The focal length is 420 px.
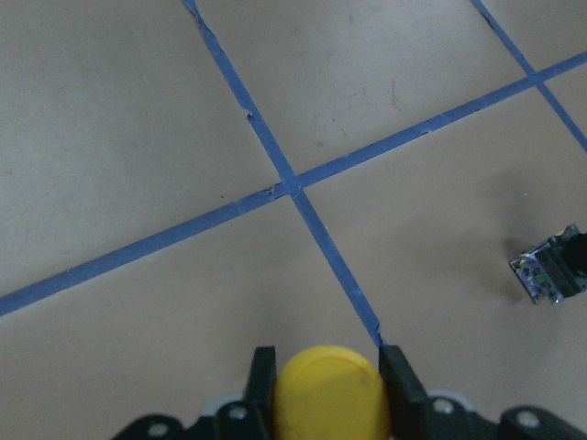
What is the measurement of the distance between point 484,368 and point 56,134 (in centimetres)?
30.1

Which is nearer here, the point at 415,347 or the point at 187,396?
the point at 187,396

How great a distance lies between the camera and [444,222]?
0.951 ft

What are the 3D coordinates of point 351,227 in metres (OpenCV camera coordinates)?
(0.034, 0.007, 0.276)

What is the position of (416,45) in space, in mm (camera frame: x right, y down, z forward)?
(95, -139, 343)

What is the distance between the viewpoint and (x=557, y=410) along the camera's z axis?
0.257 meters

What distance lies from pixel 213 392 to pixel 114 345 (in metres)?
0.059

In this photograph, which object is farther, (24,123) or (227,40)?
(227,40)

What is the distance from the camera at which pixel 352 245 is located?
272 millimetres

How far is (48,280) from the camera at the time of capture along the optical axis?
0.763ft

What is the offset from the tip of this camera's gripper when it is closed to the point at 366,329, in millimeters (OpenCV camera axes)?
(30, 7, 95)

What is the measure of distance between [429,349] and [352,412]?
140 millimetres

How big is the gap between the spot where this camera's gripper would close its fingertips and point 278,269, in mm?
105

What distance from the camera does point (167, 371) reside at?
227mm

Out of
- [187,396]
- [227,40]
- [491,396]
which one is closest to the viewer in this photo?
[187,396]

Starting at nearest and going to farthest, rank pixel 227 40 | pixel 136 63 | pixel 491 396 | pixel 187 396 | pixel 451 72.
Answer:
pixel 187 396
pixel 491 396
pixel 136 63
pixel 227 40
pixel 451 72

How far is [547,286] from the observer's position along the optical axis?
0.267 m

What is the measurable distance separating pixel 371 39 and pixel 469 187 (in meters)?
0.140

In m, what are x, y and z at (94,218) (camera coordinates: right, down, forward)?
(-0.120, 0.001, 0.249)

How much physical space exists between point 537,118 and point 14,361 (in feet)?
1.281

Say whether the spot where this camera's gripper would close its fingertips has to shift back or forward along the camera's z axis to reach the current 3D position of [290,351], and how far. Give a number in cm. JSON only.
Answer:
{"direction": "forward", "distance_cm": 8.2}

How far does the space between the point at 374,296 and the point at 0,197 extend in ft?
0.748

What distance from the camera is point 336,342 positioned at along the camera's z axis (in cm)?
24.9

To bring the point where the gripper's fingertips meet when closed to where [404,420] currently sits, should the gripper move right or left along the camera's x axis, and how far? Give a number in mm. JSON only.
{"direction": "right", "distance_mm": 20}

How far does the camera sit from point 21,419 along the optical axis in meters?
0.208

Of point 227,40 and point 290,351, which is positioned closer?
point 290,351

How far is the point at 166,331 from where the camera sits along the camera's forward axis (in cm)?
23.4
